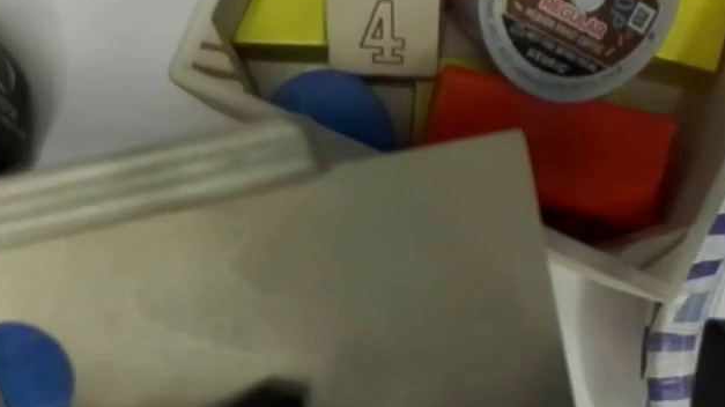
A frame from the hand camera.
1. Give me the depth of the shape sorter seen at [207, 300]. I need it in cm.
Maybe 13.8 cm.
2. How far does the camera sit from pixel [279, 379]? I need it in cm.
The camera is 13.8 cm from pixel [279, 379].
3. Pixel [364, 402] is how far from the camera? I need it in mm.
Somewhere near 137 mm.
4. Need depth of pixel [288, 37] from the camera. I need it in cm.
23.2 cm, roughly.
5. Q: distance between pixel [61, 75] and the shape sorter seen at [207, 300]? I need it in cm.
15.1 cm or so.
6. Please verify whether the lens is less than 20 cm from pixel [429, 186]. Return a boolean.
True
